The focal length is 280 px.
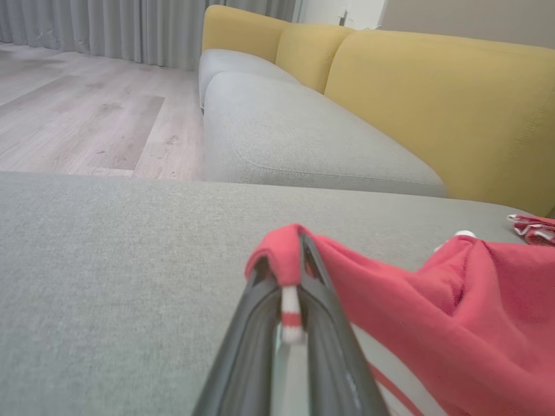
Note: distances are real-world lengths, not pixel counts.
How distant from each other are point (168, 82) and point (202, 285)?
2728 mm

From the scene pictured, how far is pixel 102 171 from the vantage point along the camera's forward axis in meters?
1.057

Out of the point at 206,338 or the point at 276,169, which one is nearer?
the point at 206,338

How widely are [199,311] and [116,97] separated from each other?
2.088 metres

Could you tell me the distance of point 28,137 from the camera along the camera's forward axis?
117.2 centimetres

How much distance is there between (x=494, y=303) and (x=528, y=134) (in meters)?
0.630

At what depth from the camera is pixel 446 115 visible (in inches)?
30.26

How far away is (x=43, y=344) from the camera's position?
153 millimetres

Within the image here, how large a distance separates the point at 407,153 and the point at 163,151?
1031mm

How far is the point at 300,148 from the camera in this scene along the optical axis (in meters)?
0.614

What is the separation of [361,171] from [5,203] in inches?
22.26

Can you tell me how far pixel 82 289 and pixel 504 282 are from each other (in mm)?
313

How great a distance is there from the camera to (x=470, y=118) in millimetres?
699

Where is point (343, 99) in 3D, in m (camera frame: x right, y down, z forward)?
(0.314, -0.514, 1.340)

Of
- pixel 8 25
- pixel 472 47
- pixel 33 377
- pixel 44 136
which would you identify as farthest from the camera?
pixel 8 25

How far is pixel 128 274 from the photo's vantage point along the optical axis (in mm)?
204

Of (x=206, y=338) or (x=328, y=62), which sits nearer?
(x=206, y=338)

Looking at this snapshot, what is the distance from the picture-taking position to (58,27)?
2.853 meters

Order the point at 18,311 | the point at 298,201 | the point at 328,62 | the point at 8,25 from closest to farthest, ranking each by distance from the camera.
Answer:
the point at 18,311
the point at 298,201
the point at 328,62
the point at 8,25

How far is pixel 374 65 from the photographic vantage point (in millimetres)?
1126

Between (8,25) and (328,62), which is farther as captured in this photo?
(8,25)

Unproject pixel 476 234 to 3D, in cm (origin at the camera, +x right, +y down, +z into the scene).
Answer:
(27.1, 3.6, 36.8)

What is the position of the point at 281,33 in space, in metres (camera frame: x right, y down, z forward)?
(0.035, -1.489, 2.449)
